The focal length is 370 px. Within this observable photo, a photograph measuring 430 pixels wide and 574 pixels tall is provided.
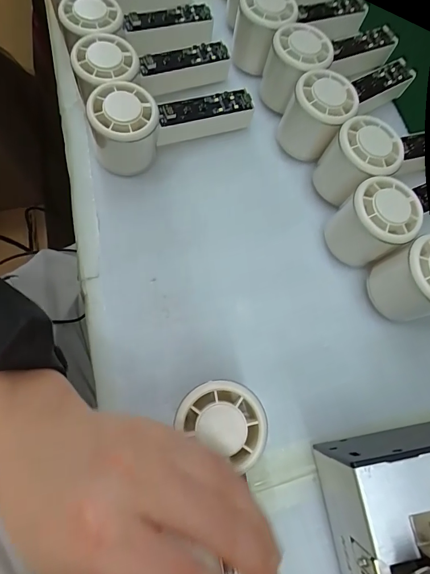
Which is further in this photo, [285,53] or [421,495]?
[285,53]

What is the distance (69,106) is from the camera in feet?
1.221

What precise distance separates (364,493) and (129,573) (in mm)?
128

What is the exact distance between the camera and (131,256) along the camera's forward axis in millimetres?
321

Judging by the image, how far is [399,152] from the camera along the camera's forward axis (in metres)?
0.300

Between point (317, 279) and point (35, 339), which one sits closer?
point (35, 339)

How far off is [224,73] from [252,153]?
0.280ft

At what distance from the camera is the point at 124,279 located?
12.41 inches

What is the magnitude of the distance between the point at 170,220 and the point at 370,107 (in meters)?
0.228

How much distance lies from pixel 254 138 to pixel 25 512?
36.0 centimetres

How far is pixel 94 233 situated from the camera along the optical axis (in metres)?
0.327

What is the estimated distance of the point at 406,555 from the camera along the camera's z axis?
0.190 meters

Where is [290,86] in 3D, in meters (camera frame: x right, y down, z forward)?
(0.070, -0.187, 0.342)

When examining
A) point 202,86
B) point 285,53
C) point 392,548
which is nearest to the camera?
point 392,548

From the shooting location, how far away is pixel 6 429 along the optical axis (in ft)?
0.640

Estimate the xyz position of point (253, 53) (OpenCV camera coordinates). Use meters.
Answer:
(0.039, -0.235, 0.371)

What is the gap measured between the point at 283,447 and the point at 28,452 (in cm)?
17.7

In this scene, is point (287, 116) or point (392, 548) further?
point (287, 116)

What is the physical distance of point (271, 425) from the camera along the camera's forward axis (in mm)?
284

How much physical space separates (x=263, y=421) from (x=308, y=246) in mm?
168

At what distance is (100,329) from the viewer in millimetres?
300

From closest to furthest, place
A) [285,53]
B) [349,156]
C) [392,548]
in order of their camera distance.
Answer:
1. [392,548]
2. [349,156]
3. [285,53]

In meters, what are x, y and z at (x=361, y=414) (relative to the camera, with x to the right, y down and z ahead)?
(0.112, 0.098, 0.281)
